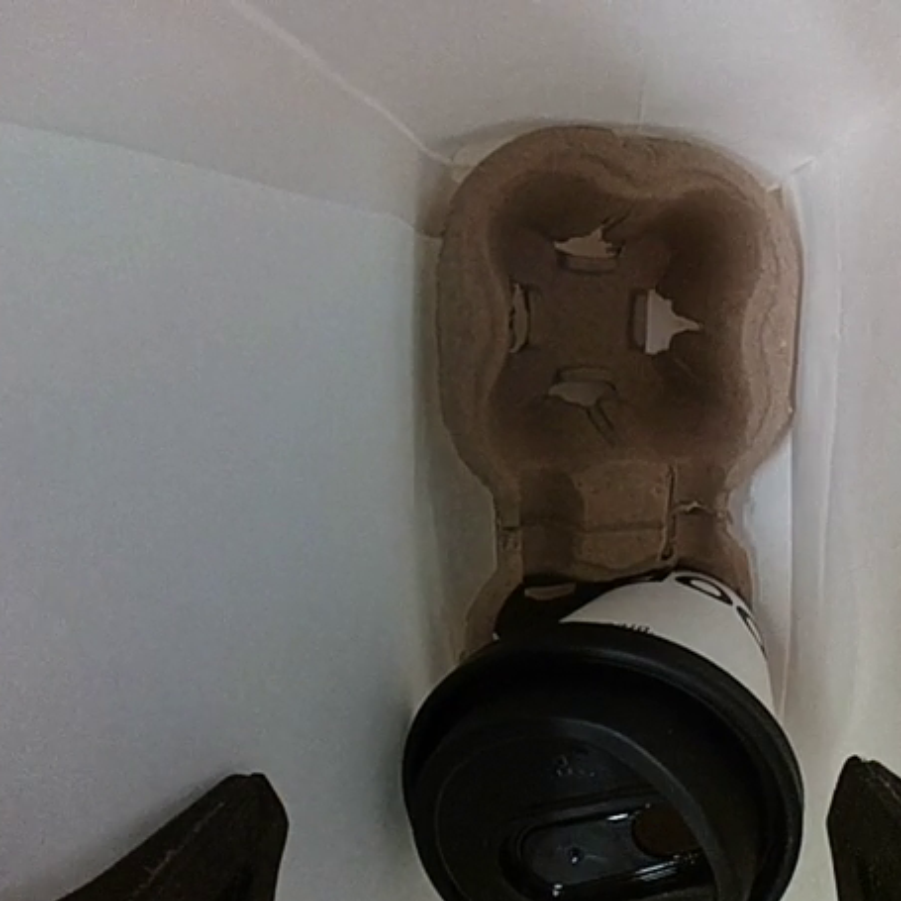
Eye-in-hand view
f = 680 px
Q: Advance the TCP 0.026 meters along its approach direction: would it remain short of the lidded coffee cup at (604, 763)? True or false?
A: False
